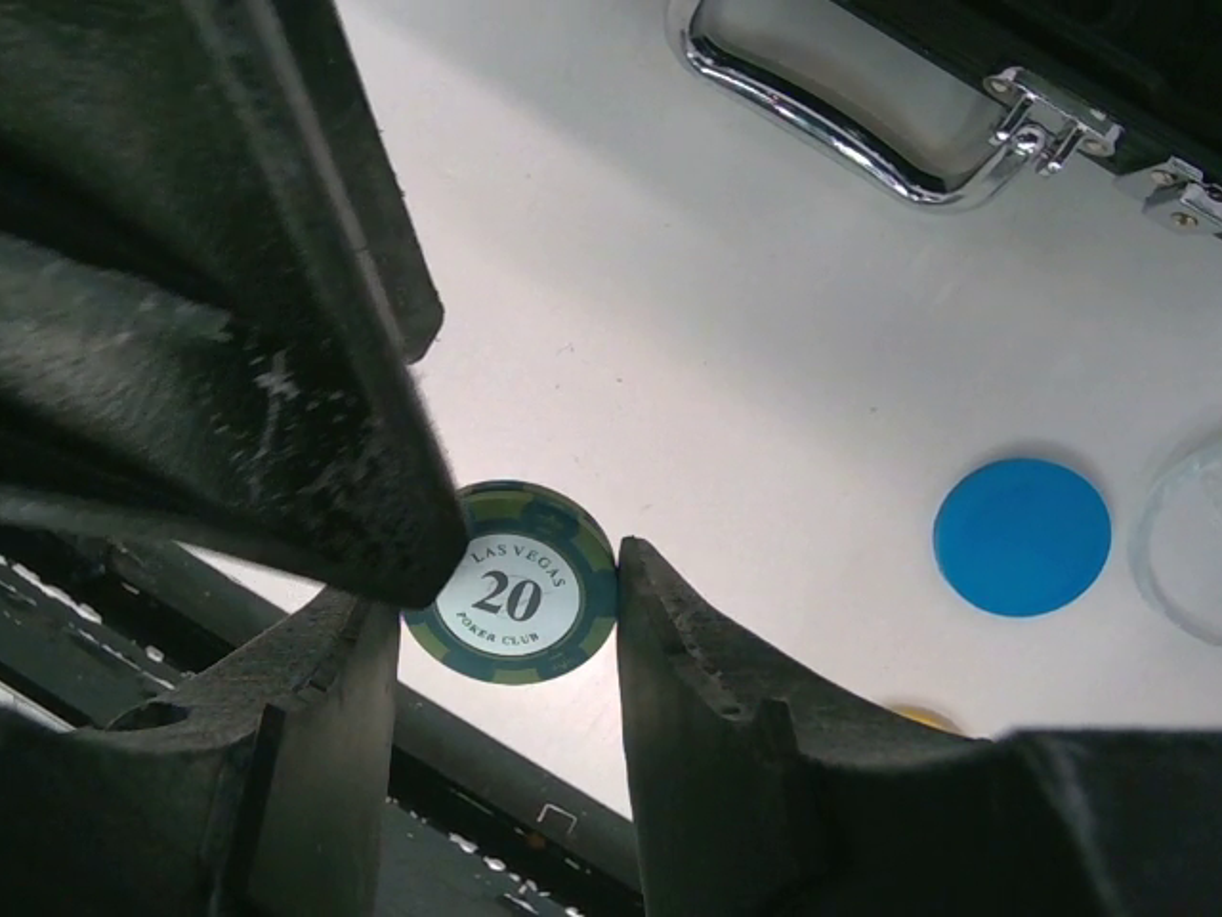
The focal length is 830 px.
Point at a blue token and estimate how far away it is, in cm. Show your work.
Pixel: (1024, 520)
Edges: (934, 537), (1110, 537)
Size in pixels = 1110 - 934 = 176 px
Real size ≈ 5.2 cm
Depth = focal length × real size / size in pixels = 830 × 5.2 / 176 = 24.5 cm
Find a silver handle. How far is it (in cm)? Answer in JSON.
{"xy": [1053, 125], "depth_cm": 20.4}
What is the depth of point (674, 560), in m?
0.273
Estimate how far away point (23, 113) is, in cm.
6.4
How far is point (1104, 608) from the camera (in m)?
0.257
